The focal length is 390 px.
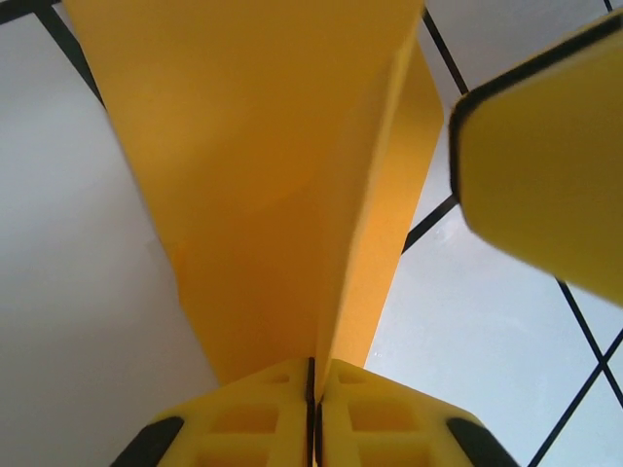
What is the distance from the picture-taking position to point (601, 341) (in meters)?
0.16

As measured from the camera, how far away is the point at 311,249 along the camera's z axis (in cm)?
10.8

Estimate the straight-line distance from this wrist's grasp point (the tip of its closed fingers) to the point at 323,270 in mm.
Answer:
29

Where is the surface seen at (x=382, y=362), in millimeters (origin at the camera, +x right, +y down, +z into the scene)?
(22, 39, 117)

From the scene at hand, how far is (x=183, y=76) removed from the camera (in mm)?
95

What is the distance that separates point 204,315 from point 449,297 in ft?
0.26

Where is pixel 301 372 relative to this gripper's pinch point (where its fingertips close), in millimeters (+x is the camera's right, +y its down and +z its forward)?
(-3, -5, -12)

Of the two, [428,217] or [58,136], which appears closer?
[58,136]

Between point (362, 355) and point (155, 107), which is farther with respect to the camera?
point (362, 355)

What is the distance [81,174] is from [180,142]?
0.077 ft

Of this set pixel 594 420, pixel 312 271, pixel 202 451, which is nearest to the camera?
pixel 202 451

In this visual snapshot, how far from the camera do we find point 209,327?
96 millimetres

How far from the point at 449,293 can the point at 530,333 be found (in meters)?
0.04

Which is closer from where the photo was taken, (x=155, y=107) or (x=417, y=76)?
(x=155, y=107)

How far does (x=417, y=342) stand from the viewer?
122 mm

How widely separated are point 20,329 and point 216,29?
0.275ft

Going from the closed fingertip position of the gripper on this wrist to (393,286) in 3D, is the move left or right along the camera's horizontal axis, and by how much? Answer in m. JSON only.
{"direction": "right", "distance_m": 0.025}

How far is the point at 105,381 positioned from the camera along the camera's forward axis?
8.7 centimetres

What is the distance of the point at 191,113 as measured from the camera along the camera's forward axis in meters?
0.10

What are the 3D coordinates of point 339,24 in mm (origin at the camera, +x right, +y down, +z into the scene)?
(9, -62, 112)

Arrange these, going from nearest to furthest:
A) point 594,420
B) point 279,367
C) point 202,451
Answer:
point 202,451 → point 279,367 → point 594,420

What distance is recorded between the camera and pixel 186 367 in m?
0.09

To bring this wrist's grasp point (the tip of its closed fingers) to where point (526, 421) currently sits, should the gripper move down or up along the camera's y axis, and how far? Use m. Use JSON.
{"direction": "down", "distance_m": 0.035}

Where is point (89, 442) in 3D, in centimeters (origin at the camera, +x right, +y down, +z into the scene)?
(-5.0, 4.6, 8.5)

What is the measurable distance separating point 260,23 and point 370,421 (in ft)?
0.33

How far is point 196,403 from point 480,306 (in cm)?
10.3

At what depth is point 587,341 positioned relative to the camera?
0.516 feet
